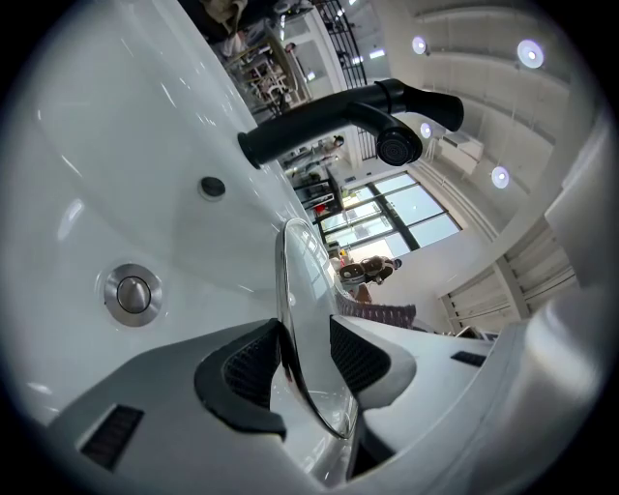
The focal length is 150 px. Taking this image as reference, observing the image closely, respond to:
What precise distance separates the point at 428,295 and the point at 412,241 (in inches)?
60.61

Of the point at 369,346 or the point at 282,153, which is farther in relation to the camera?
the point at 282,153

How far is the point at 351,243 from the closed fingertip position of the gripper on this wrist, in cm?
432.4

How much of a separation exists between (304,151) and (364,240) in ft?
9.370

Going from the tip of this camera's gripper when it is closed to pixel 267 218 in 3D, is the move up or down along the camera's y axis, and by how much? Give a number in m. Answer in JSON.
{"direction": "up", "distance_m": 0.083}

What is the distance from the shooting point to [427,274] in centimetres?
281.2

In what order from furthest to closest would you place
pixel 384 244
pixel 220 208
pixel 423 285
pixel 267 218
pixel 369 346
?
pixel 384 244 → pixel 423 285 → pixel 267 218 → pixel 220 208 → pixel 369 346

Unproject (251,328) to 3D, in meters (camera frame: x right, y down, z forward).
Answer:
(-0.030, 0.047, 0.073)

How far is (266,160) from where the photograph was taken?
0.438ft

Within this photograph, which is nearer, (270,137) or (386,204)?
(270,137)

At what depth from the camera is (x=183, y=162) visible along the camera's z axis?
2.63 inches

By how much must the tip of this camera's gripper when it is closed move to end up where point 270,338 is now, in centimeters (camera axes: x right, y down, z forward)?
(-2.8, 0.2, -3.5)

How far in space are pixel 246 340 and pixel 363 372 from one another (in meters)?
0.064

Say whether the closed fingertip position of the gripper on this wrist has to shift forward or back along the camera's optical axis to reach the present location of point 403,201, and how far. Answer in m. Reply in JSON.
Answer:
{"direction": "forward", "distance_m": 4.016}

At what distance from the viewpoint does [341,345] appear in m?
0.082

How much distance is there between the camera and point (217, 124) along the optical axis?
9.9 centimetres

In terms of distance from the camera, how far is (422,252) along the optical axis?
3.083 m

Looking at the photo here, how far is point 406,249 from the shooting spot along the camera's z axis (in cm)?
348.3

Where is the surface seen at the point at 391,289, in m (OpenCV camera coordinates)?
(2.001, 1.038, 3.024)

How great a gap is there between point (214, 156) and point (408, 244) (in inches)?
177.11

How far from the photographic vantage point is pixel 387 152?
7.1 cm

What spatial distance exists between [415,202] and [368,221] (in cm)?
174.4

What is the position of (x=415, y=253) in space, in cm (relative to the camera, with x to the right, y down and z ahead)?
(276.8, 21.9, 314.7)

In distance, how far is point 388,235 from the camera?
3.874 m

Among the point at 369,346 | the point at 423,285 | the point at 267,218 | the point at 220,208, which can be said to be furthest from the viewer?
the point at 423,285

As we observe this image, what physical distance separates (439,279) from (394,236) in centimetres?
168.1

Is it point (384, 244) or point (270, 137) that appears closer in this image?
point (270, 137)
